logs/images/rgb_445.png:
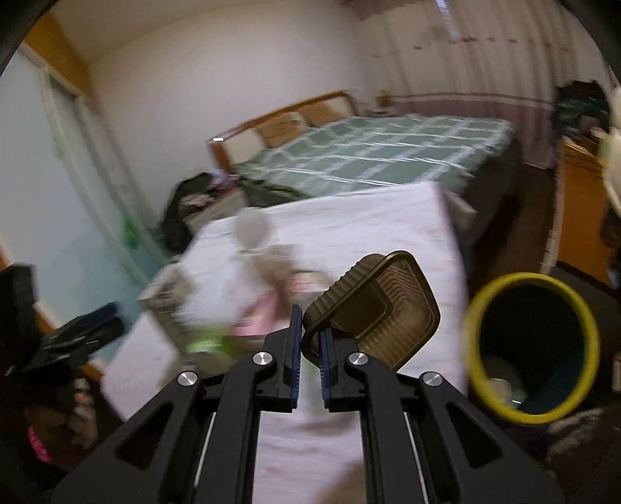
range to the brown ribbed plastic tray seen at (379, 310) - 0.11 m
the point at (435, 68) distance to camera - 1.93 m
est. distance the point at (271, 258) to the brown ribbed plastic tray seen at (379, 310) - 0.22 m
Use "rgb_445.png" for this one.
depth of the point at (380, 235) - 0.39 m
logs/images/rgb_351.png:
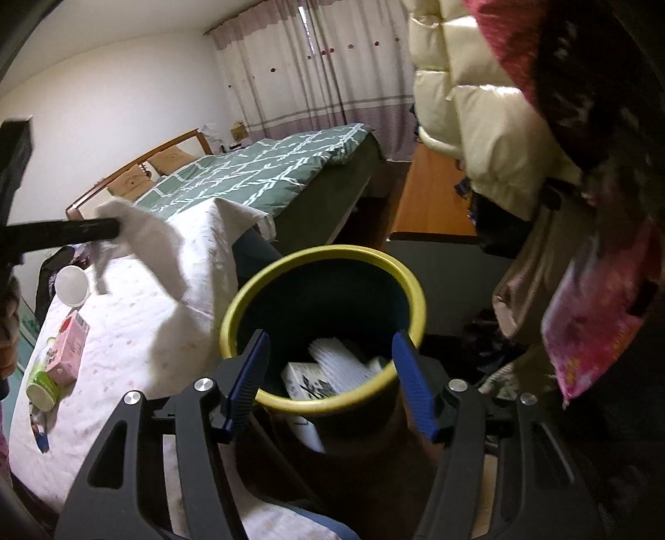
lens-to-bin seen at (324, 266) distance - 0.37 m
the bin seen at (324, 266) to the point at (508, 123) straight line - 0.29 m
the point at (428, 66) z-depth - 0.23 m
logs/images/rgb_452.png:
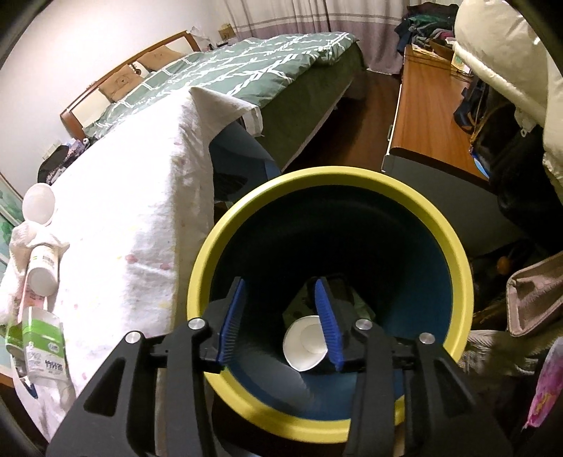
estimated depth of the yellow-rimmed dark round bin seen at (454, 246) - 0.13 m
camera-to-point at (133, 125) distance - 0.27 m
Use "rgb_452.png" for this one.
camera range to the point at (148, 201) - 0.17 m
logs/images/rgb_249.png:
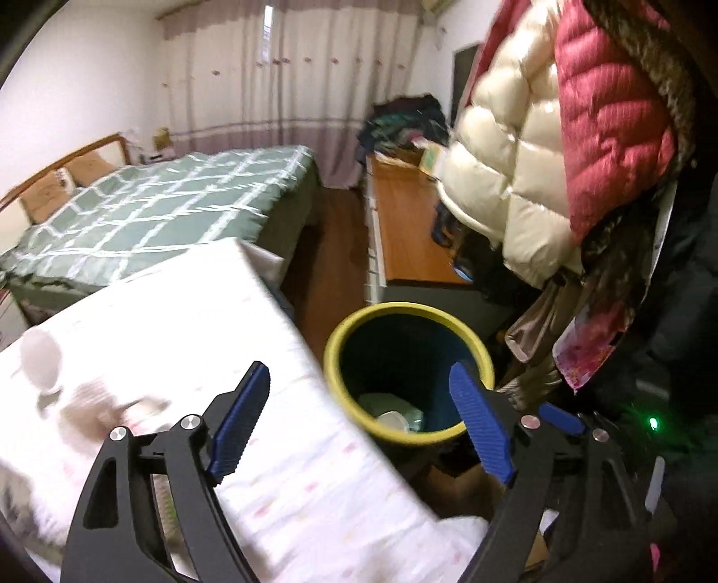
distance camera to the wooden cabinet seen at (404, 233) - 0.91 m
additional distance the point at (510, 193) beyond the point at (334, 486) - 0.18 m
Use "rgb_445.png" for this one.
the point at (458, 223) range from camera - 0.47 m
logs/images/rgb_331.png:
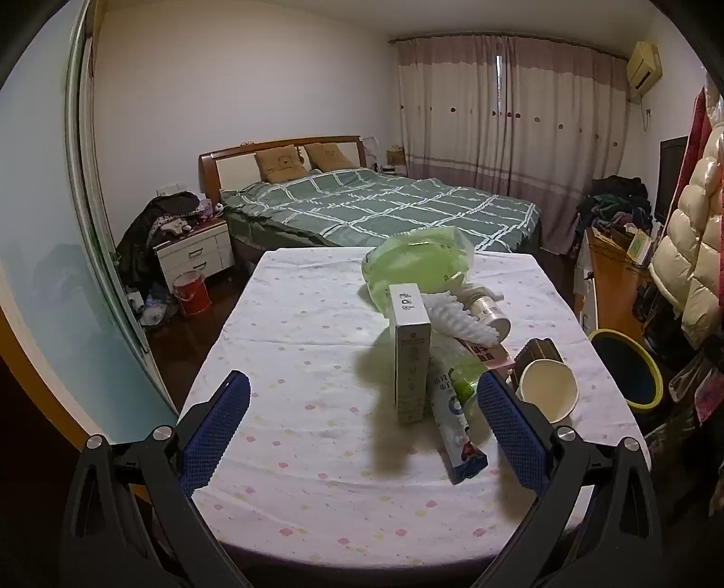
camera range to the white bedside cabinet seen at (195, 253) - 1.72 m
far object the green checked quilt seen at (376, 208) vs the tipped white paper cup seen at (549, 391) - The green checked quilt
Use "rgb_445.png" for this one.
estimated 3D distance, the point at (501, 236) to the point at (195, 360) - 1.81 m
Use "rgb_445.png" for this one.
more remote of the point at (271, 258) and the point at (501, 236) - The point at (501, 236)
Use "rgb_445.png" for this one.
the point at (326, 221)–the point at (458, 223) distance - 0.31 m
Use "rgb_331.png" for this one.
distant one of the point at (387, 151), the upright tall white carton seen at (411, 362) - The point at (387, 151)
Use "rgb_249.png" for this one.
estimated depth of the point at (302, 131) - 2.50 m
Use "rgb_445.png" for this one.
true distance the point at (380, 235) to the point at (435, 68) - 3.08 m
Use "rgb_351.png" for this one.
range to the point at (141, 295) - 0.30 m
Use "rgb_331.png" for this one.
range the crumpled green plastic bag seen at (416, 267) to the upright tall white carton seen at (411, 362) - 0.13 m
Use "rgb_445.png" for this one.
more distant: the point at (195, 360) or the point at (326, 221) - The point at (326, 221)
